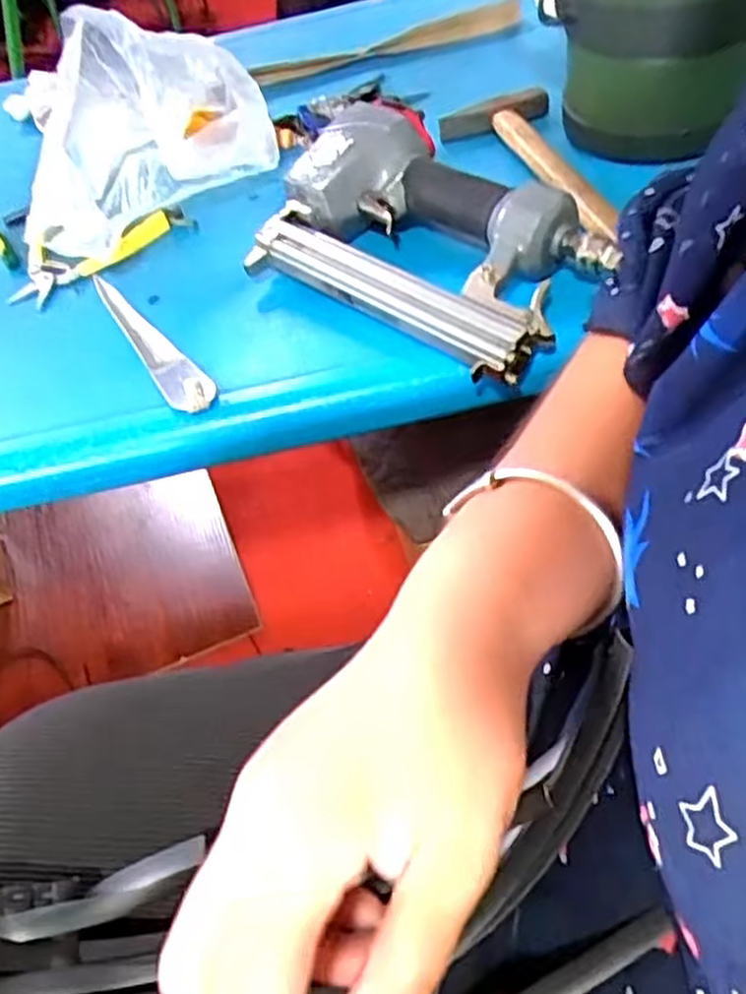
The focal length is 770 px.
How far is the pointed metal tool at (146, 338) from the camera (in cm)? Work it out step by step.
Edge pixels: (93, 282), (216, 398)
True span parallel to the image plane ≈ 11.5 cm
Span in pixels = √((216 − 93)² + (398 − 282)²) = 169 px
Depth = focal length × true span / span in pixels = 770 × 11.5 / 169 = 52.4 cm
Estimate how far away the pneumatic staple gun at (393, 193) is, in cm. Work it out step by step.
Edge pixels: (322, 129), (610, 274)
True span parallel to the image plane ≈ 21.5 cm
Span in pixels = √((610 − 322)² + (274 − 129)²) = 322 px
Depth = focal length × true span / span in pixels = 770 × 21.5 / 322 = 51.4 cm
